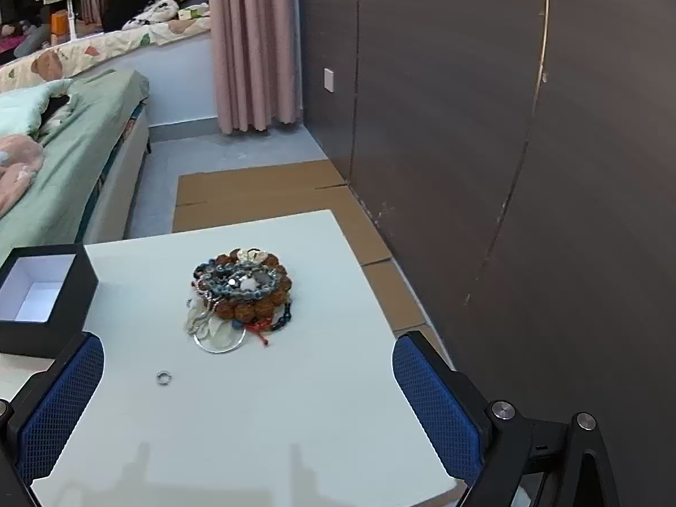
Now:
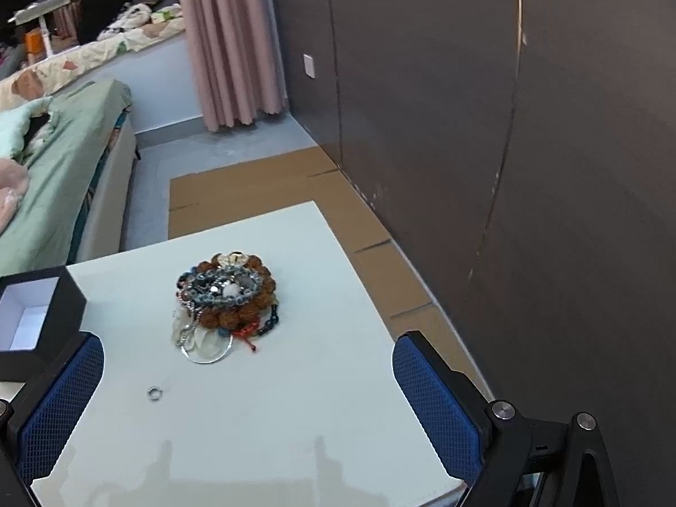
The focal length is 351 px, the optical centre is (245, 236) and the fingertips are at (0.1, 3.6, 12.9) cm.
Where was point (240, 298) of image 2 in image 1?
[258, 292]
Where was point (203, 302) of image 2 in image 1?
[221, 293]
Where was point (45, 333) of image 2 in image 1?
[58, 307]
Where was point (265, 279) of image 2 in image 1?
[282, 277]
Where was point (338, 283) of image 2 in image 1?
[348, 289]
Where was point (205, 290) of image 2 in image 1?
[222, 282]
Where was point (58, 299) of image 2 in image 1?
[73, 276]
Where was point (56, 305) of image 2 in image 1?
[71, 282]
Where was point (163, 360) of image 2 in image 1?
[174, 347]
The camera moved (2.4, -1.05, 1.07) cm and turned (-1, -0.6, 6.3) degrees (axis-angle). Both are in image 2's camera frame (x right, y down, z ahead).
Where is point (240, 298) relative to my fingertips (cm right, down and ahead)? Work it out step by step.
Same point in image 1: (258, 292)
Lens distortion: small
Corrected for the turn = (258, 292) rotated by (1, 0.6, -6.3) degrees = (267, 284)
Disparity in x = 267 - 240 = 27 px
Pixels from centre = 267 - 245 = 22 px
Depth = (focal length * move right - pixels from centre * move ahead) / disparity = (351 * 2.4 - 22 * 1.07) / 27 = (842.4 - 23.54) / 27 = 818.86 / 27 = 30.3 cm
Right of the camera: about -0.4 cm
Down from the camera: about 5.5 cm
From the fingertips = (right, down, depth) - fingertips = (-0.4, 5.5, 30.3) - (0.1, 3.6, 12.9) = (-0.5, 1.9, 17.4) cm
If I closed now, would that point be between the fingertips? no
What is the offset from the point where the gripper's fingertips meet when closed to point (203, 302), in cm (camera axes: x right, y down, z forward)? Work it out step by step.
Same point in image 1: (221, 293)
Lens distortion: small
Corrected for the turn = (221, 293) rotated by (1, 0.6, -6.3) degrees = (231, 289)
Disparity in x = 231 - 203 = 28 px
Pixels from centre = 231 - 245 = -14 px
Depth = (focal length * move right - pixels from centre * move ahead) / disparity = (351 * 2.4 - (-14) * 1.07) / 28 = (842.4 - (-14.98)) / 28 = 857.38 / 28 = 30.6 cm
Right of the camera: about -3.7 cm
Down from the camera: about 5.9 cm
From the fingertips = (right, down, depth) - fingertips = (-3.7, 5.9, 30.6) - (0.1, 3.6, 12.9) = (-3.8, 2.3, 17.7) cm
If I closed now, would that point be between the fingertips? no
